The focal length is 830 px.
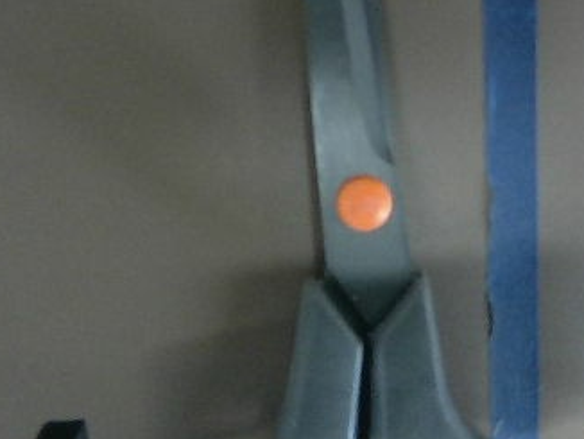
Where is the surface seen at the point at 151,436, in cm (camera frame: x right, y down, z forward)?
(-2.7, 4.1, 16.4)

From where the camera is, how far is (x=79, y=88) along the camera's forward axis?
0.14 meters

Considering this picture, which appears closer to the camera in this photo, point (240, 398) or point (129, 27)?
point (129, 27)

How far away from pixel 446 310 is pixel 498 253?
0.59 inches

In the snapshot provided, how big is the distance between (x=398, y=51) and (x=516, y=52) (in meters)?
0.02

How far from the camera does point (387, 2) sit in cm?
14.6

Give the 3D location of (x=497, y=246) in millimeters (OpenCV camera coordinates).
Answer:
(39, 5, 161)

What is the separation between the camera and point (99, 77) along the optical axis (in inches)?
5.66

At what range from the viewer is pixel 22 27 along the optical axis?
0.459 feet

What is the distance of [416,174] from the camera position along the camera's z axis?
15.6 centimetres

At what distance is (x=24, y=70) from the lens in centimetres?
14.2

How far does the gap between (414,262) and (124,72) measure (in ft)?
0.21

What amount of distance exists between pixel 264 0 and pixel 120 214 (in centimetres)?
4.6

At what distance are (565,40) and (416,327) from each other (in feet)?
0.20

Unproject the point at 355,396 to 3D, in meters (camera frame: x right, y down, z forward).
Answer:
(0.012, 0.033, 0.158)

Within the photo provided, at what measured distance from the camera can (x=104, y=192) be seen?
150mm

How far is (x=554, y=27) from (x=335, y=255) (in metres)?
0.06

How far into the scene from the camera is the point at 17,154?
0.478 ft

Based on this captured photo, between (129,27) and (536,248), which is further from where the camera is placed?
(536,248)

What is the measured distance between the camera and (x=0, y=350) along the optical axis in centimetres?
15.5
